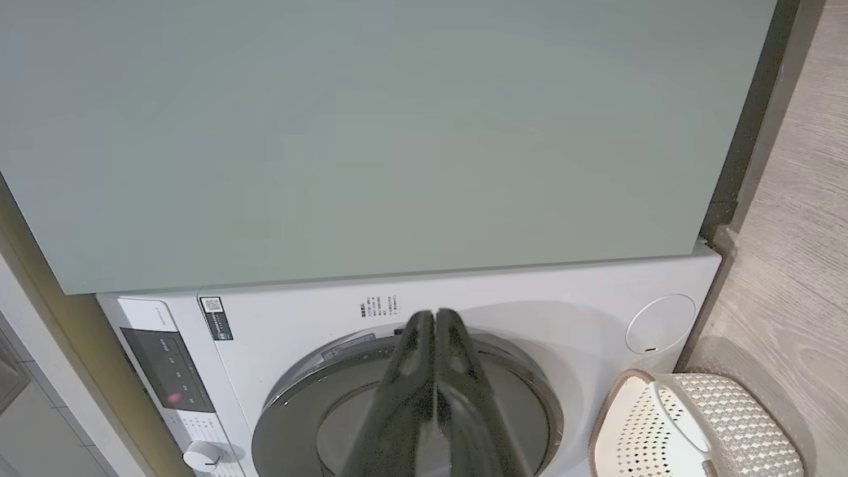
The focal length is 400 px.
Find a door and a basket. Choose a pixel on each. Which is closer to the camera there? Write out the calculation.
Door: pixel (295, 418), depth ≈ 55.6 cm
Basket: pixel (740, 460), depth ≈ 43.9 cm
Comparison: 43.9 < 55.6
Answer: basket
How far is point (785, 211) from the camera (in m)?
0.481
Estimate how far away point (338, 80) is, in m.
0.370
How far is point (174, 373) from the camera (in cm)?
51.2
